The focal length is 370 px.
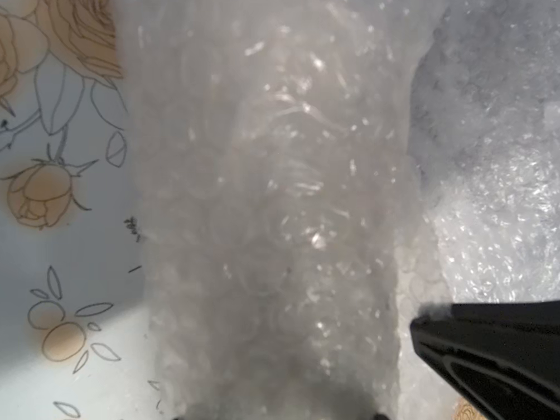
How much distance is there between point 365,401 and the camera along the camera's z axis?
8.6cm

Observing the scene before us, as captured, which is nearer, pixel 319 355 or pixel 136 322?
pixel 319 355

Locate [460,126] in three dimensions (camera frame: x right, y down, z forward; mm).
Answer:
(83, -36, 176)

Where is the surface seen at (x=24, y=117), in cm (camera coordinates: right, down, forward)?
(-7.4, -2.5, 10.8)

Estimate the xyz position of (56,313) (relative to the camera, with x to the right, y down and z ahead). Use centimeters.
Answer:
(-7.1, 3.1, 11.6)

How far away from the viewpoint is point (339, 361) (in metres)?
0.084

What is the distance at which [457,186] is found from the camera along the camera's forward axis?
0.179 m

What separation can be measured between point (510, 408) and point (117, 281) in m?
0.122

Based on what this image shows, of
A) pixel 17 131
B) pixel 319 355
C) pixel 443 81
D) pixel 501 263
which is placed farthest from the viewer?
pixel 501 263

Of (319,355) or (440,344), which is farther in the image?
(440,344)

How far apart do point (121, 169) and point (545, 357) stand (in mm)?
128

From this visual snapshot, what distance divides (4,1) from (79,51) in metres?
0.021

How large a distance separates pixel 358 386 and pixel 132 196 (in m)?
0.086

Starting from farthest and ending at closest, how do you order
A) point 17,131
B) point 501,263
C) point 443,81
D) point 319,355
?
point 501,263 → point 443,81 → point 17,131 → point 319,355

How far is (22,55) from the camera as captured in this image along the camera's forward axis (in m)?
0.106

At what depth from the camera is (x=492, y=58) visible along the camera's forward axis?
18.0cm

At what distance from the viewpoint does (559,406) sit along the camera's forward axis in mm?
91

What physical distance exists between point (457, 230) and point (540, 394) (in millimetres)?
95

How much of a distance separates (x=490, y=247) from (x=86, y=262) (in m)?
0.184

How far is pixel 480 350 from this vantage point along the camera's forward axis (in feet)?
0.344

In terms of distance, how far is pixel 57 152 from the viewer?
0.112 m

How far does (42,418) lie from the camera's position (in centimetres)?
11.8

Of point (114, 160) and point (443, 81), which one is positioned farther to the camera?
point (443, 81)
